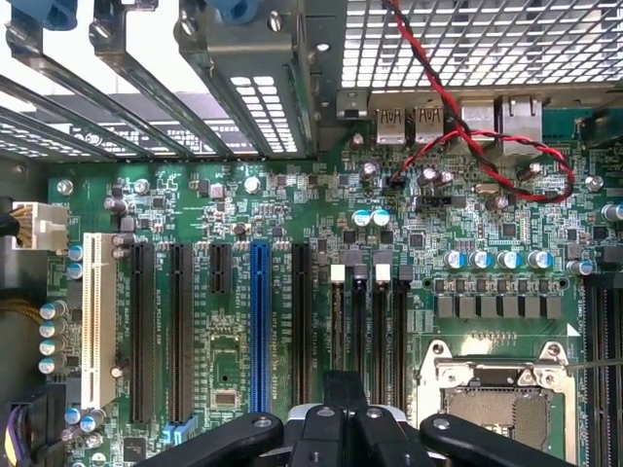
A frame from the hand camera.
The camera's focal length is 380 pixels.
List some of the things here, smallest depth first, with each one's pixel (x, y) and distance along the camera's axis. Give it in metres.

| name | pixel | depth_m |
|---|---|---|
| metal expansion slot bracket | [108, 28] | 0.089 |
| metal expansion slot bracket | [24, 34] | 0.090 |
| metal expansion slot bracket | [258, 72] | 0.099 |
| black RAM slot | [338, 296] | 0.173 |
| silver capacitor | [428, 175] | 0.182 |
| black expansion slot | [604, 302] | 0.184 |
| white power connector | [50, 224] | 0.185 |
| white expansion slot | [99, 271] | 0.185 |
| silver capacitor | [574, 268] | 0.186 |
| silver capacitor | [609, 212] | 0.186 |
| black expansion slot | [302, 281] | 0.188 |
| black RAM slot | [400, 295] | 0.189 |
| blue expansion slot | [260, 251] | 0.189 |
| black RAM slot | [220, 254] | 0.189 |
| black RAM slot | [142, 257] | 0.190 |
| black RAM slot | [379, 296] | 0.190 |
| black expansion slot | [181, 310] | 0.191 |
| silver capacitor | [115, 205] | 0.191 |
| green motherboard | [240, 284] | 0.198 |

